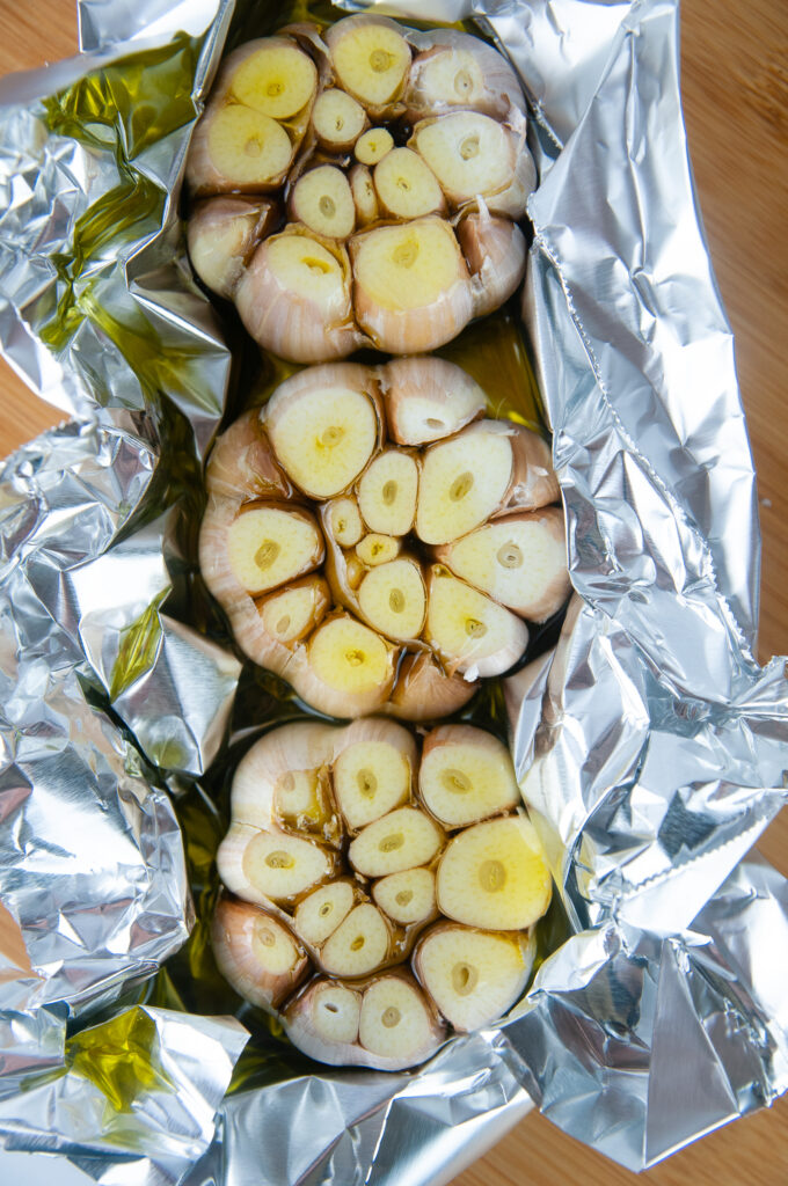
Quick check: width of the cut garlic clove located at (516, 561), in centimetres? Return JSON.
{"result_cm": 1.5}
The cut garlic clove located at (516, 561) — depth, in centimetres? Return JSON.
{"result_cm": 21.4}
